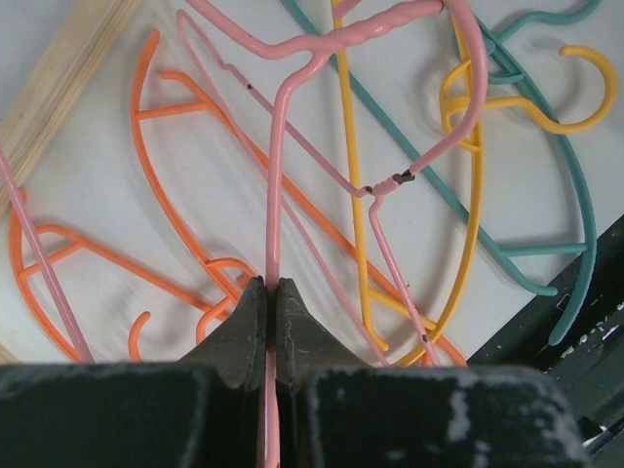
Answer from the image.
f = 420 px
Looking at this photo, what's the depth of the surface at (247, 49)? Tell me briefly.
=> Around 12.5 in.
What's the camera's distance to the surface at (436, 164)? Tell me briefly.
=> About 12.6 in from the camera.
What's the straight distance from the surface at (384, 195) over to the surface at (247, 49)? Answer in a sentence.
=> I get 6.0 in.
What's the depth to the surface at (135, 105)? Tell me briefly.
=> 13.0 in or so.
The surface at (445, 211) is how far from the camera? Tell me briefly.
=> Approximately 12.6 in.
please estimate depth for the surface at (384, 195)
Tell me briefly.
=> Maybe 12.4 in.
what is distance of the surface at (187, 82) to the camera
Tell me briefly.
=> Roughly 12.9 in.
